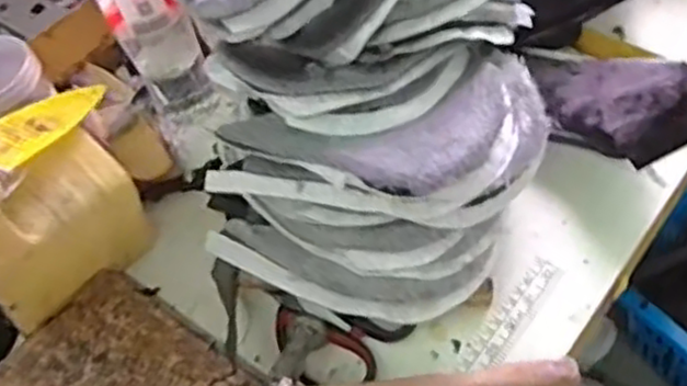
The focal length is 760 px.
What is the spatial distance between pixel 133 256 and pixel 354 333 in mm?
199

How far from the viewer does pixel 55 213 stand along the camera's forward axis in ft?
1.793

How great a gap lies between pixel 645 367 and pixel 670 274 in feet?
0.468

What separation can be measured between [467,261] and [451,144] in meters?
0.090

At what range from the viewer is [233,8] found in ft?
1.597

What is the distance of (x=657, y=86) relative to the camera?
571 millimetres

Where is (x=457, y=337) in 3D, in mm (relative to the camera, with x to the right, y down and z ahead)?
(86, 104, 564)

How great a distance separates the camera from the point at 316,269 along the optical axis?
56.1 centimetres

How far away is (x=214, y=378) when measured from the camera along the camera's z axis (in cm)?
54.7

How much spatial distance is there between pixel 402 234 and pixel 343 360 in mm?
103

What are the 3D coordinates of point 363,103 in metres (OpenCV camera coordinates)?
(0.016, -0.065, 0.538)

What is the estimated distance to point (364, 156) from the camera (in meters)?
0.519

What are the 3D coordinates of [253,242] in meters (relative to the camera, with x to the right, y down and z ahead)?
(-0.063, 0.035, 0.579)

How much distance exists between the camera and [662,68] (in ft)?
1.914

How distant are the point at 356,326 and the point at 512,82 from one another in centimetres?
21.8

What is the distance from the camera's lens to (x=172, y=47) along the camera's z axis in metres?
0.707

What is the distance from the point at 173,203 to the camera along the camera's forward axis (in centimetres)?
68.5
